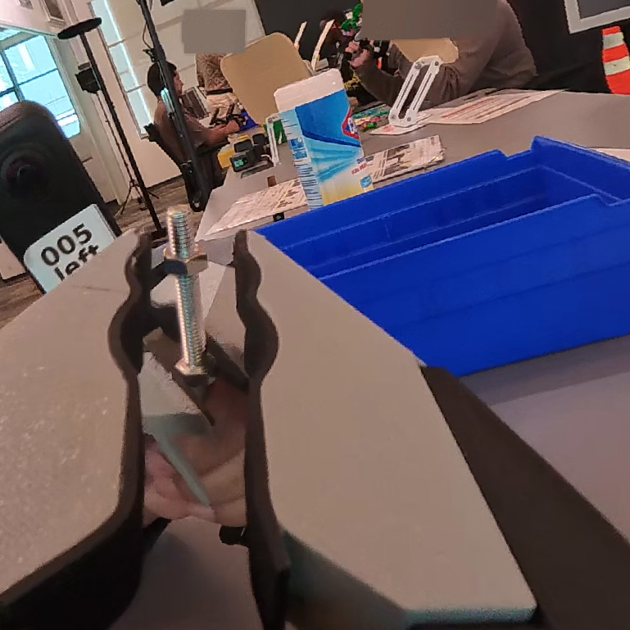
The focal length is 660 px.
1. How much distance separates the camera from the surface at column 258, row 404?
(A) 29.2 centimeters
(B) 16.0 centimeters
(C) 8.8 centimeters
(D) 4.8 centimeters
(C) 8.8 centimeters
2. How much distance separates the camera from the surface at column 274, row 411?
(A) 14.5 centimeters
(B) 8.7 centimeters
(B) 8.7 centimeters
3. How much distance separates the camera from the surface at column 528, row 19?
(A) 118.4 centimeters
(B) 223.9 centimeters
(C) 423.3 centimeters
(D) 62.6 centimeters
(B) 223.9 centimeters
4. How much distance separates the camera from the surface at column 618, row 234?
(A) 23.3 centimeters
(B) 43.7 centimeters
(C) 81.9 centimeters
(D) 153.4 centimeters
(B) 43.7 centimeters
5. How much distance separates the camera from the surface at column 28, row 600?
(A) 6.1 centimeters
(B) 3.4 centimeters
(A) 6.1 centimeters
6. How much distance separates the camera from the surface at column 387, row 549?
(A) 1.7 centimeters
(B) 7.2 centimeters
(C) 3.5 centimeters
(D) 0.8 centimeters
(B) 7.2 centimeters
